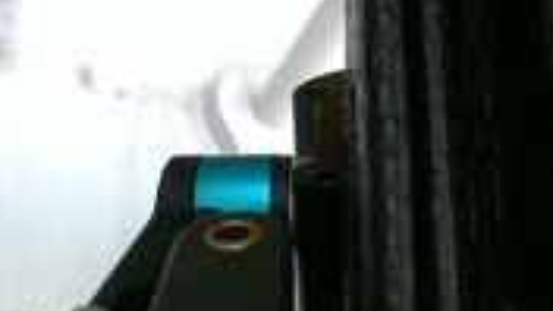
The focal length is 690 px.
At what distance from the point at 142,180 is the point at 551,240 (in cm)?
26.4

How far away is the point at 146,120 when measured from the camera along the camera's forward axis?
330 millimetres

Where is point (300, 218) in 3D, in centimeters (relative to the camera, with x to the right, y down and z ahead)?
(0.3, 0.8, 8.8)

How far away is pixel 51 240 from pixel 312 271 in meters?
0.213

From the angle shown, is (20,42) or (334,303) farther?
(20,42)

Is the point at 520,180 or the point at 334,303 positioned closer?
the point at 520,180

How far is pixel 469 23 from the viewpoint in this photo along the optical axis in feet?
0.225

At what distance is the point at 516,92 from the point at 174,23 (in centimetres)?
32.2

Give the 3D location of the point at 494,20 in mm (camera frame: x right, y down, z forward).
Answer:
(22, -14, 68)

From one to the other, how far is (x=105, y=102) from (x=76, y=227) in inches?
2.61

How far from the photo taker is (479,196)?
2.60 inches

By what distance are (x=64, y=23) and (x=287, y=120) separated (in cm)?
11.6

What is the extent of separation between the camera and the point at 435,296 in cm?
6.2

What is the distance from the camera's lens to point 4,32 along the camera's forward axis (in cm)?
32.7

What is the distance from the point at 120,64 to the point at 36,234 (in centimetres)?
9.9

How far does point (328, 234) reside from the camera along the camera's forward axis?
0.288 feet

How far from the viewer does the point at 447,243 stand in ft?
0.209

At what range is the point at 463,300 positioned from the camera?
64 mm

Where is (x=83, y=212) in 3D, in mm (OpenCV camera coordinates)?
(-78, 23, 292)

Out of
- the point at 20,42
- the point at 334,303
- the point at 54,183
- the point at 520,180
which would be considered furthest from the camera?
the point at 20,42

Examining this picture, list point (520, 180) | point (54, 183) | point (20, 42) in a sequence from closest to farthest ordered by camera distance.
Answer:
point (520, 180) < point (54, 183) < point (20, 42)

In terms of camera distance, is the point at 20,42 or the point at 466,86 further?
the point at 20,42

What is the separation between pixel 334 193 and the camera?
0.285 ft
